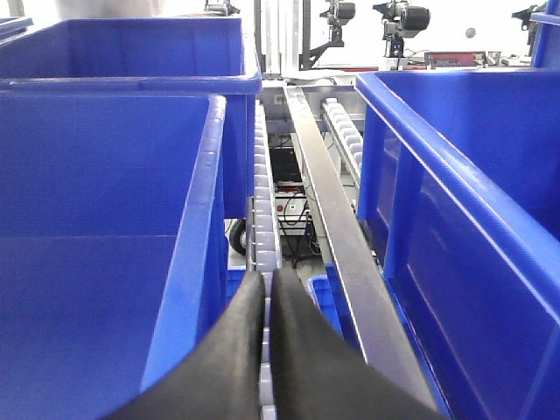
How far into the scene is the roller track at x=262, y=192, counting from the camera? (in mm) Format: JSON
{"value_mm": 589}

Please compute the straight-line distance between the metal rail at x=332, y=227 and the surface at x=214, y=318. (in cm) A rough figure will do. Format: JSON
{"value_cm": 20}

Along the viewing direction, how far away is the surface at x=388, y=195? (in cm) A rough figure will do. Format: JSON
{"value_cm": 41}

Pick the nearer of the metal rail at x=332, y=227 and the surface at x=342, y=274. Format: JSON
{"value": "surface at x=342, y=274"}

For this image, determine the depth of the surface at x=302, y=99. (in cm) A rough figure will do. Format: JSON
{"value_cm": 88}

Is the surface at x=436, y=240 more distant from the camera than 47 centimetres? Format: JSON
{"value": false}

